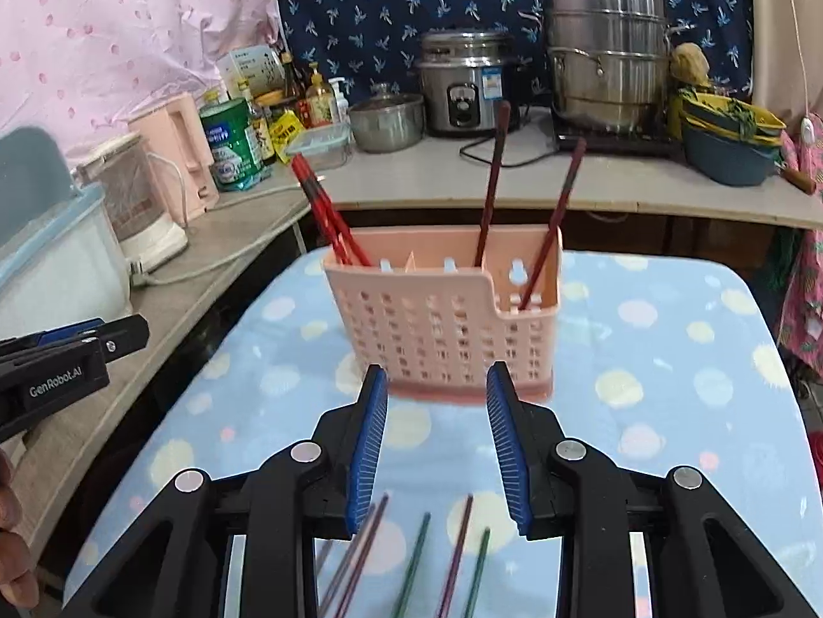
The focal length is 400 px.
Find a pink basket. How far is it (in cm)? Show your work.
Position in the image: (425, 315)
Opposite edges: (340, 314), (556, 314)
Size in the image = 556 - 340 = 216 px
Physical size ~ 17.7 cm
Distance from the camera = focal length * physical size / size in the image = 400 * 17.7 / 216 = 32.8 cm
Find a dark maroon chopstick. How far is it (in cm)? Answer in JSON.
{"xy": [580, 149], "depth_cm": 28.4}
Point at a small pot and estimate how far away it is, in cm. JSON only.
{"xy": [386, 123], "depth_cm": 84.4}
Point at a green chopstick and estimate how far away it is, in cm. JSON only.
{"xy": [421, 537], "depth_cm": 25.0}
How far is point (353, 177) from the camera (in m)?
0.784
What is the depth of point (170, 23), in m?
0.633
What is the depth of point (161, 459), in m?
0.317
